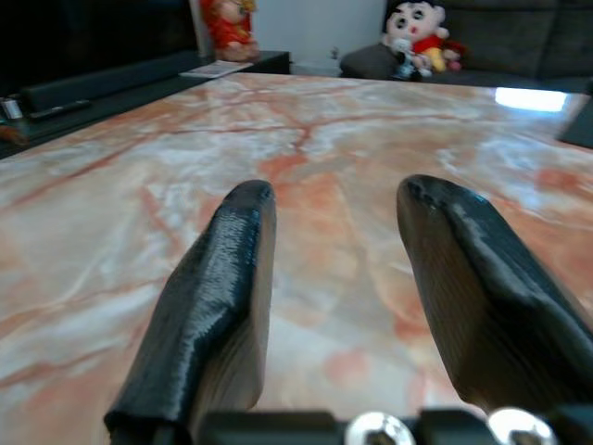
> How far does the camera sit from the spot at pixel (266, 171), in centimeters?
40.9cm.
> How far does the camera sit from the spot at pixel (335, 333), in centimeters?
22.5cm.
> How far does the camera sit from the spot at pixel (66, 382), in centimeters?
20.7cm.
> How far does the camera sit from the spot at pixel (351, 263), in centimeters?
27.5cm.
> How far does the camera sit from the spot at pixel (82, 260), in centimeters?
29.7cm.
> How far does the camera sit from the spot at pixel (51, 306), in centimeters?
25.6cm.
